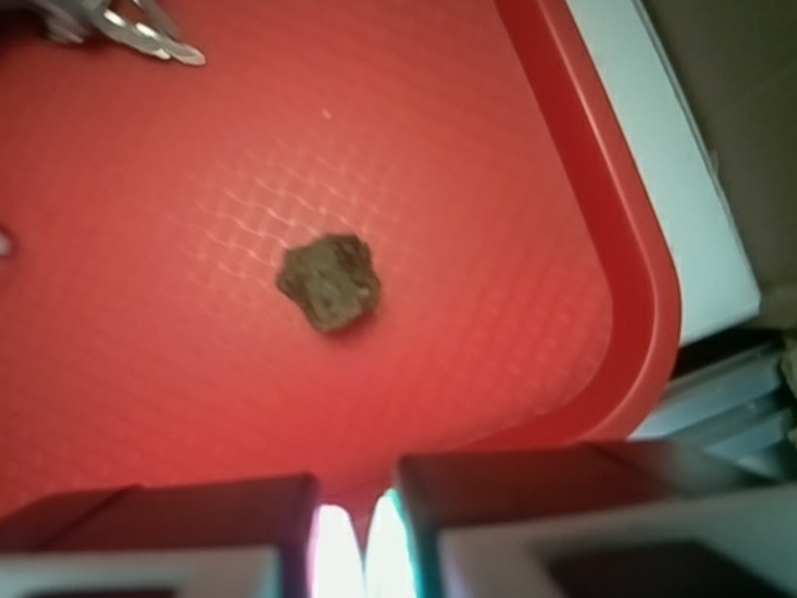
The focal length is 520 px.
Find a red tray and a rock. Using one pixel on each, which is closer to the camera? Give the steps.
Red tray: pixel (412, 104), depth ≈ 18.3 cm
Rock: pixel (328, 276), depth ≈ 15.4 cm
Comparison: 15.4 < 18.3
Closer: rock
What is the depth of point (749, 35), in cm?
15.2
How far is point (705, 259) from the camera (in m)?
0.190
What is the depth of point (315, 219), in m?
0.181
